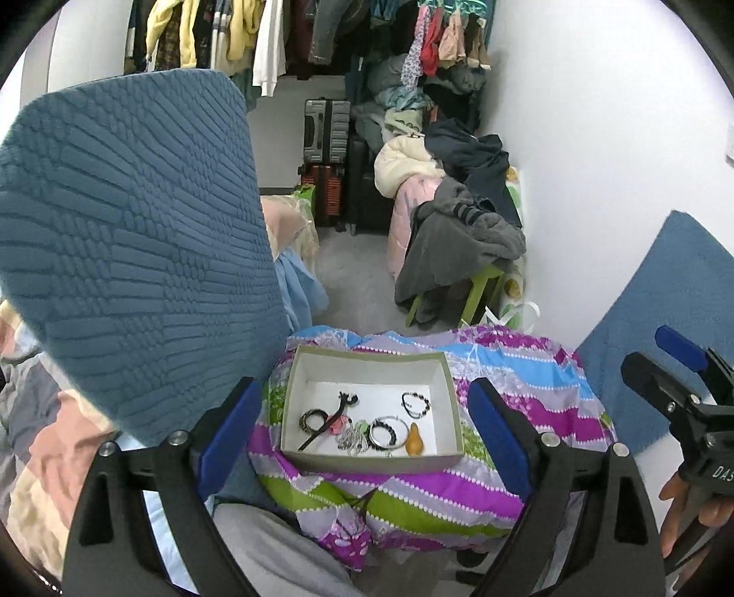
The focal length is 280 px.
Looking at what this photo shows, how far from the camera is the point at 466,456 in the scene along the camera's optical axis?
402 mm

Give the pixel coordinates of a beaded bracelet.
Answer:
[415,404]

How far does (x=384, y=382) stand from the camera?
1.657 feet

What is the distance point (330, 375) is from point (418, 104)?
1435 millimetres

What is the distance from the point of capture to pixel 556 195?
0.769 metres

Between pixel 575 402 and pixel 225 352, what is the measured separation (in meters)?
0.649

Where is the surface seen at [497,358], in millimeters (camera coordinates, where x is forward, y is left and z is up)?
(559, -293, -121)

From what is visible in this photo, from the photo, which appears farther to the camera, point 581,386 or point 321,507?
point 581,386

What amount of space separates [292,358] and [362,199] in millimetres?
1322

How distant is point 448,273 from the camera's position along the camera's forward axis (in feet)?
2.904

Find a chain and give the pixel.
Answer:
[351, 439]

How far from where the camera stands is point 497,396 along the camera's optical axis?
93 mm

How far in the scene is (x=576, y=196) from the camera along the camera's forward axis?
661 mm

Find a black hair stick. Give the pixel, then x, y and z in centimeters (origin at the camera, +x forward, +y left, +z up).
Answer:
[328,425], at (42.3, 5.6, -19.6)

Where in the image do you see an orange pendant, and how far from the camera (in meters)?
(415,443), 0.409 meters

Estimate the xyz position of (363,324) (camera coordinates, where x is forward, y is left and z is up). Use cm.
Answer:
(119.8, -0.1, -8.9)

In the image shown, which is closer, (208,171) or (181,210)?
(181,210)

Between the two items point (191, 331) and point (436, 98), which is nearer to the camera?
point (191, 331)

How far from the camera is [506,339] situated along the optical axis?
0.617 metres

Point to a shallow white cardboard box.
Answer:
(367, 363)

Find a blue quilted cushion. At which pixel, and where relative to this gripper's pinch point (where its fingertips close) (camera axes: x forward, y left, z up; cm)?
[129,230], offset (1.4, 16.6, 8.7)

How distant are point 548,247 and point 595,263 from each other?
24.9 cm

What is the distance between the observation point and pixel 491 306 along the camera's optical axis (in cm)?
109.5
